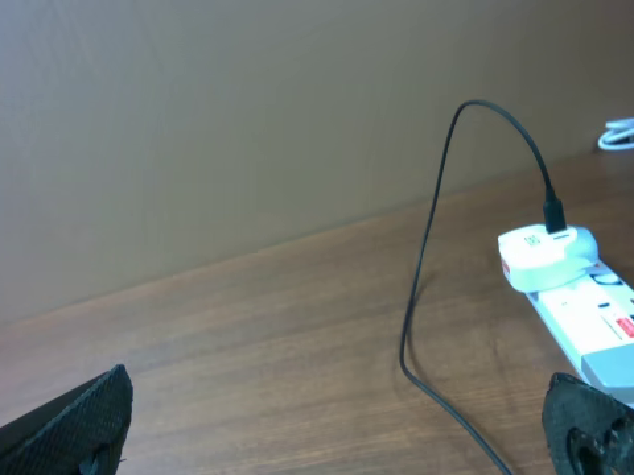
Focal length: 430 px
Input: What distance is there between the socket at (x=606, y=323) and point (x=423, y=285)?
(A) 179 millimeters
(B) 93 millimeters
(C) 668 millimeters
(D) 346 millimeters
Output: A
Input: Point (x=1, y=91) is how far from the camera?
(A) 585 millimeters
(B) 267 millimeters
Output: A
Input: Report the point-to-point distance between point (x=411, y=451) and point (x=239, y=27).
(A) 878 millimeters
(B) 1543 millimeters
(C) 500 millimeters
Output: C
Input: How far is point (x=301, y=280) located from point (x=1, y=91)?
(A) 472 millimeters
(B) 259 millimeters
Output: A
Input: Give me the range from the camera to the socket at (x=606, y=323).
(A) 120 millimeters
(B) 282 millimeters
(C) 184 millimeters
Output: B
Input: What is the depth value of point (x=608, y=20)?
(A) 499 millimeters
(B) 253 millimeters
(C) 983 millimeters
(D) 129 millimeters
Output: A
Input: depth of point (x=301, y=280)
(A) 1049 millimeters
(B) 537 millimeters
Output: B
